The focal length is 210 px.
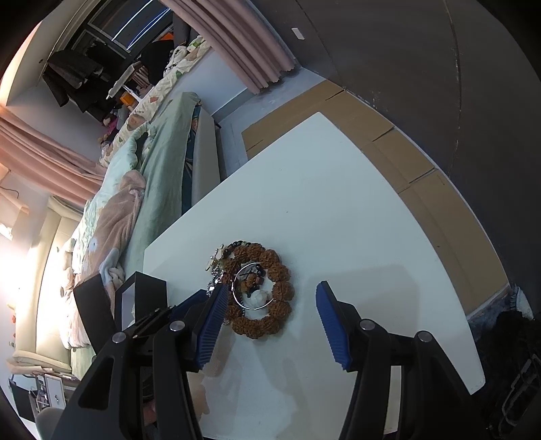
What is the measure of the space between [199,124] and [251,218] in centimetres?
116.2

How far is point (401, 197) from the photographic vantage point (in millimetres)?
580

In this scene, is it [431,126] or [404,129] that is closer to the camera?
[431,126]

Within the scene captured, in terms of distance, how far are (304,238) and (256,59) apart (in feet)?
4.980

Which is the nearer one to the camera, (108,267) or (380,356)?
(380,356)

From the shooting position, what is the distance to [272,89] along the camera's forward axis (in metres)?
1.360

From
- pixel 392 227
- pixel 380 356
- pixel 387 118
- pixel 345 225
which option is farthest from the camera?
pixel 387 118

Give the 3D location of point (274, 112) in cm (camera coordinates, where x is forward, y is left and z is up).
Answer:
(118.2, -2.5, 76.8)

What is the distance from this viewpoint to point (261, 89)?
144.0cm

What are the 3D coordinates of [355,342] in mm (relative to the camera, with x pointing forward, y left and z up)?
(71, -34, -45)

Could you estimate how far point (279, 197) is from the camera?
0.795 feet

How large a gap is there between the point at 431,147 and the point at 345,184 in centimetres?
61.2

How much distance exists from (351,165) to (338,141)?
1.69 inches

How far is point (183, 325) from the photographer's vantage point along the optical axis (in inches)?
3.07

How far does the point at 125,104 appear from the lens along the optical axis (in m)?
1.248

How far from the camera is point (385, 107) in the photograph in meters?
0.647

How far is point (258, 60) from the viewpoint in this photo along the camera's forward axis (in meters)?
1.102

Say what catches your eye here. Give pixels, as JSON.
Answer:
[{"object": "bracelet", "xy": [260, 291]}]
